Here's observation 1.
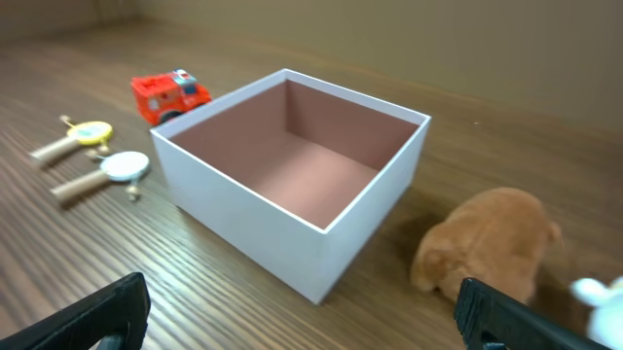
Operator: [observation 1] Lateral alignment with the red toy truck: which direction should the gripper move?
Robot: left
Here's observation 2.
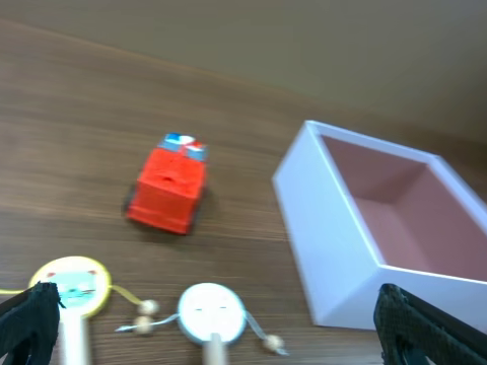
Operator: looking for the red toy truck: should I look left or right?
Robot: left
